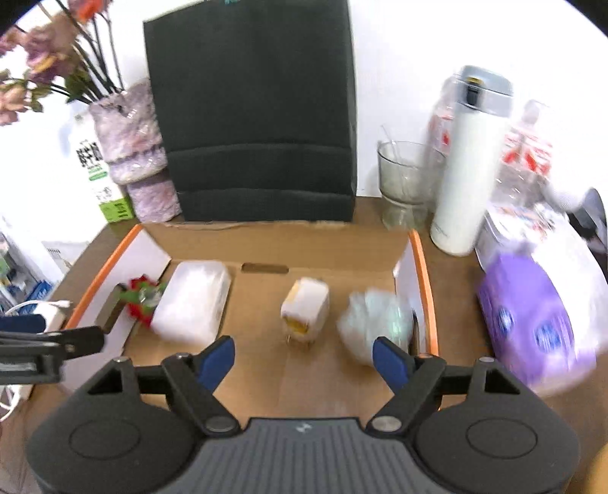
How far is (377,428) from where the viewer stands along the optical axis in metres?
0.06

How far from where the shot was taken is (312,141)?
0.28 metres

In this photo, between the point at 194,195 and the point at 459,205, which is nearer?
the point at 459,205

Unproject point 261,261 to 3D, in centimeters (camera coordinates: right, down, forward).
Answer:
(-5.1, -1.4, 32.3)

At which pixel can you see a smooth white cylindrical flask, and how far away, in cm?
[467, 171], 24.9 cm

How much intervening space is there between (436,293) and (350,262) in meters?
0.10

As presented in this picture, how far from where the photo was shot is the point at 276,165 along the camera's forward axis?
1.040ft

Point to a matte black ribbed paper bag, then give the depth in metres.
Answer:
[254, 110], 0.271 metres

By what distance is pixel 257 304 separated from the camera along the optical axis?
297 mm

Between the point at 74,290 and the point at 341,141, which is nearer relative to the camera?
the point at 341,141

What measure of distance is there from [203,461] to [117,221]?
1.849 feet

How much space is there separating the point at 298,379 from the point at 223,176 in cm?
26.3

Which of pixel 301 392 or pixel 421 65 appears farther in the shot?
pixel 421 65

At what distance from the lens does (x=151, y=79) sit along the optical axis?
0.25 m

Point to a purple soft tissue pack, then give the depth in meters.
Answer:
[528, 323], 0.184 meters

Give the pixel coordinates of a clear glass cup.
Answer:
(406,182)

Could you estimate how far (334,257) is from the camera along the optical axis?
30.0 cm

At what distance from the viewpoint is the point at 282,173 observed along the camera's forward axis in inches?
12.73

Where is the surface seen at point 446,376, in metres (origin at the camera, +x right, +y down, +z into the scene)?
(0.046, 0.033, 0.079)

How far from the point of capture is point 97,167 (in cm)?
37.1

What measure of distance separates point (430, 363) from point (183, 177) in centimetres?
37.6
